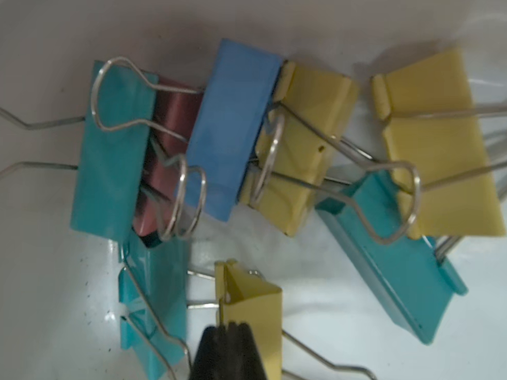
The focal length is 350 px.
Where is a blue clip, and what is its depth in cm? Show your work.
Position in the image: (247, 69)
Edge pixels: (207, 190), (253, 48)
Apparent size = √((253 − 207)² + (190 − 48)²) = 149 px
Physical size ≈ 4.3 cm
Depth = focal length × physical size ÷ apparent size = 350 × 4.3 ÷ 149 = 10.1 cm
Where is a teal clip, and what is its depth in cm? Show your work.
Position in the image: (157, 265)
Edge pixels: (127, 307), (186, 307)
Apparent size = 186 − 127 = 59 px
Physical size ≈ 2.2 cm
Depth = focal length × physical size ÷ apparent size = 350 × 2.2 ÷ 59 = 13.1 cm
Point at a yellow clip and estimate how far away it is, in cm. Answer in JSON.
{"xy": [440, 144], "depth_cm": 10.5}
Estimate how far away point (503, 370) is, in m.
0.128
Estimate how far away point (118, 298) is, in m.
0.139
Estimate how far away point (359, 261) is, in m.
0.120
